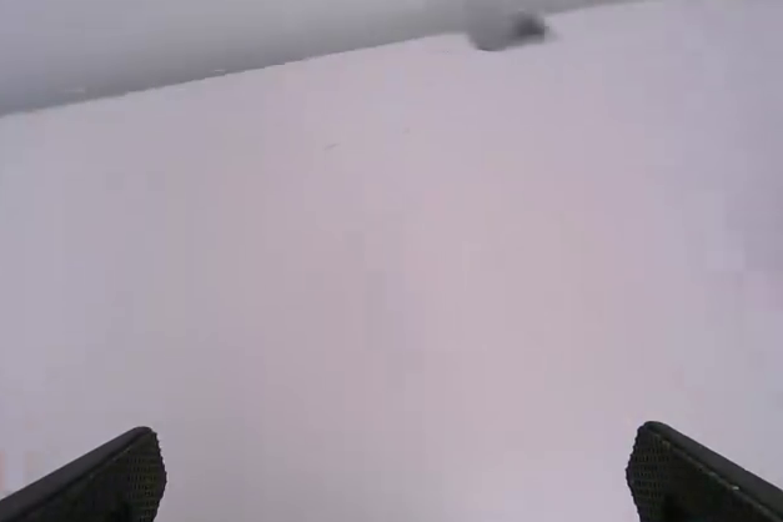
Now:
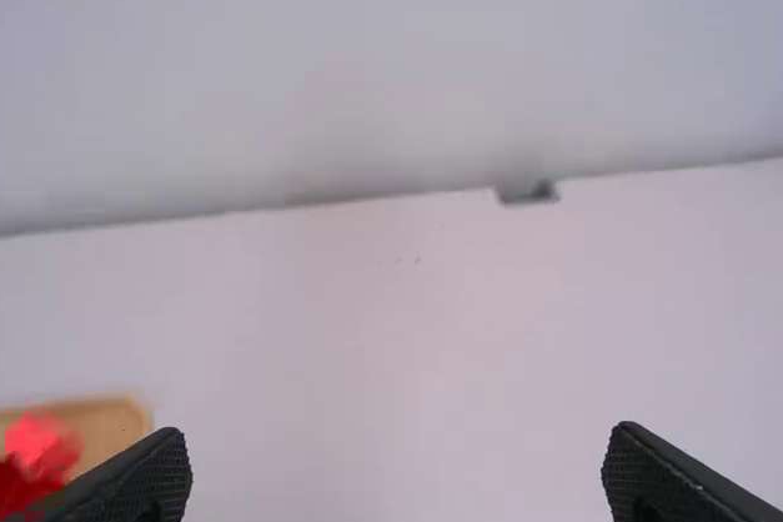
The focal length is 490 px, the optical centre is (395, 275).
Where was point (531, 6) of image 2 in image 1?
out of view
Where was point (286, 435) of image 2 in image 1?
[239, 443]
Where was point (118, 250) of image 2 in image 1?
out of view
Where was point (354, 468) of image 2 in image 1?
[363, 480]
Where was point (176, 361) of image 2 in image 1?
[26, 347]
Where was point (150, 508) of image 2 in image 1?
on the gripper
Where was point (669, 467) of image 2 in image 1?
on the gripper
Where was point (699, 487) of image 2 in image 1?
on the gripper
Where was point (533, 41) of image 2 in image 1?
out of view
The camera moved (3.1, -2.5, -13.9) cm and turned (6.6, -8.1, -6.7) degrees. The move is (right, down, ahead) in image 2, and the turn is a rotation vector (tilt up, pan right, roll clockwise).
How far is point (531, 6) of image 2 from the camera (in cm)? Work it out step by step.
Same point in image 1: out of view, so can't triangulate
Depth by eye ~ 40.6 cm
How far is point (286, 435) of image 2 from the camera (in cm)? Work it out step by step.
Same point in image 1: (239, 443)
Lens distortion: small
Corrected for the turn = (239, 443) rotated by (-6.6, 8.1, 6.7) degrees = (286, 485)
Shift in y = 485 - 435 = 50 px
Pixels from centre = 485 - 275 = 210 px
Depth = (focal length * move down - pixels from centre * move ahead) / shift = (490 * (-2.5) - 210 * (-13.9)) / 50 = (-1225 - (-2919)) / 50 = 1694 / 50 = 33.9 cm
